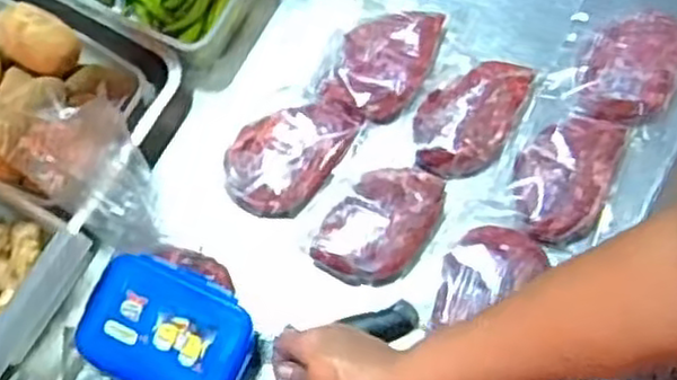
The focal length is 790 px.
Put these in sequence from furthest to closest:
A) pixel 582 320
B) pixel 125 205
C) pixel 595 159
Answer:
pixel 595 159
pixel 125 205
pixel 582 320

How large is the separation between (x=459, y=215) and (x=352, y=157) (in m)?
0.115

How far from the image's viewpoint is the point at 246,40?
0.809 m

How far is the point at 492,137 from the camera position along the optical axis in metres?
0.750

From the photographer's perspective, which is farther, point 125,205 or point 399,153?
point 399,153

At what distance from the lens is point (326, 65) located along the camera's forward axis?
0.778 metres

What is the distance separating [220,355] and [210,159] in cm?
43.3

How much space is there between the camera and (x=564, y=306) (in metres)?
0.484

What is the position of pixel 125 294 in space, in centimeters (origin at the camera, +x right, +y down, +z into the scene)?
(-18.0, 8.9, 66.9)

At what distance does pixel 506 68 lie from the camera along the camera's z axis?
76.0 cm

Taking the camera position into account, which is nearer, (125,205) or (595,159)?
(125,205)

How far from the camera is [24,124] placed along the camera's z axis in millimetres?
634

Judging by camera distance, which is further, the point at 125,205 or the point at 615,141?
the point at 615,141

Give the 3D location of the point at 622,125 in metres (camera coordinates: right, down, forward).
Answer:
(0.270, -0.061, 0.754)

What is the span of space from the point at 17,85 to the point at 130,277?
22.9 cm

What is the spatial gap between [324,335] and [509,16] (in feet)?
1.339

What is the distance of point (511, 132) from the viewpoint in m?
0.753

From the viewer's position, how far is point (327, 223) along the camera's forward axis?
727 millimetres

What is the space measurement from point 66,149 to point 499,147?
1.280 ft

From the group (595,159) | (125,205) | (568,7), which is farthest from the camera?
(568,7)

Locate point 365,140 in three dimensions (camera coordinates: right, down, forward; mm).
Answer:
(25, -48, 760)

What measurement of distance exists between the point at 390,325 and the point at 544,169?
0.202 metres

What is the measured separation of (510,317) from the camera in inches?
20.18
